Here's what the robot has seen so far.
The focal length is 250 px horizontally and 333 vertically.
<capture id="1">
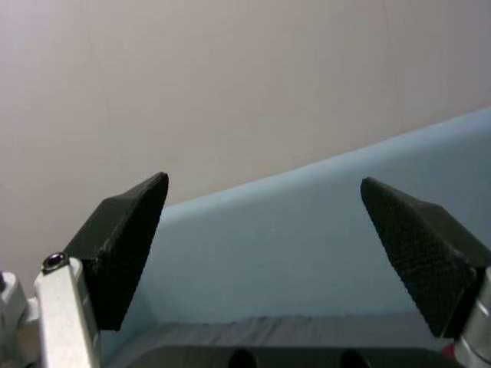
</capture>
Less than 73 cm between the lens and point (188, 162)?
No

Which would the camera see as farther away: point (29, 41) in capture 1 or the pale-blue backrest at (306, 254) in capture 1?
Point (29, 41) in capture 1

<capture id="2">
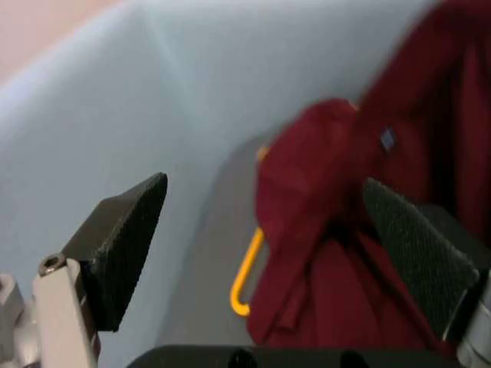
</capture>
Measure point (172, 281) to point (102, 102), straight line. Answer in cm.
28.6 cm

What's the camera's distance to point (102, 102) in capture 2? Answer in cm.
44.2 cm

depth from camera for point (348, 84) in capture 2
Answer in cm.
52.5 cm

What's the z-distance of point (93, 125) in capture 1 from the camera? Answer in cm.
117.3 cm

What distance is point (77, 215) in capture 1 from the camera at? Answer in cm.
130.8 cm

